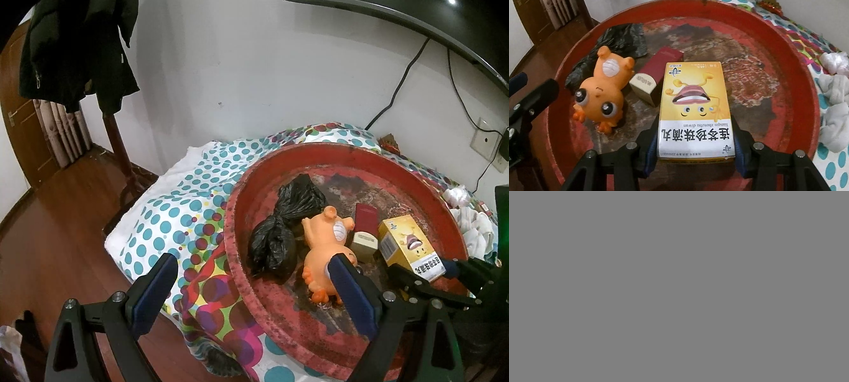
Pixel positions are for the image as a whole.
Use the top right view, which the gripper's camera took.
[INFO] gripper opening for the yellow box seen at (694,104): 5.0 centimeters.
